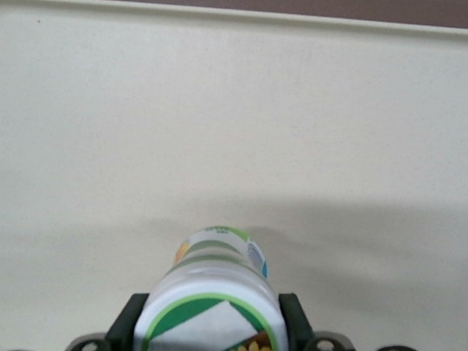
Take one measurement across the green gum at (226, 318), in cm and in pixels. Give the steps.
Real span ≈ 4.8 cm
Opposite edges: (138, 318), (282, 318)
Span in the image = 282 − 138 = 144 px
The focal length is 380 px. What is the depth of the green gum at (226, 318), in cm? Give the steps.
Depth = focal length × real span ÷ span in the image = 380 × 4.8 ÷ 144 = 12.7 cm
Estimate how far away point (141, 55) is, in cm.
24.8
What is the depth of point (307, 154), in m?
0.25
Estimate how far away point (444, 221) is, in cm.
25.3
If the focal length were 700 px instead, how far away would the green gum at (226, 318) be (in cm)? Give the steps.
Depth = focal length × real span ÷ span in the image = 700 × 4.8 ÷ 144 = 23.3 cm
